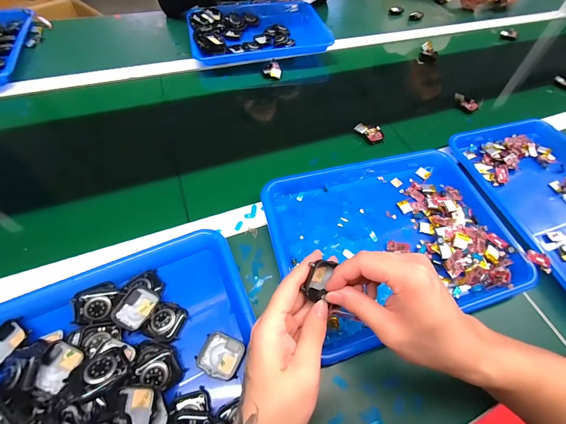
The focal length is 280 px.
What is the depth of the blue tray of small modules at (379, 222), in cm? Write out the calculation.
Endpoints: (281, 276), (485, 201)
Actual size: about 31.5 cm
Size in pixels = sqrt((485 - 281)^2 + (276 - 201)^2) = 217 px
Distance = focal length * actual size / size in pixels = 280 * 31.5 / 217 = 40.6 cm
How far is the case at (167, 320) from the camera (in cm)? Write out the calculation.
Endpoints: (175, 303), (155, 340)
Actual size: about 4.7 cm
Size in pixels = sqrt((175 - 155)^2 + (340 - 303)^2) = 42 px
Distance = focal length * actual size / size in pixels = 280 * 4.7 / 42 = 31.3 cm
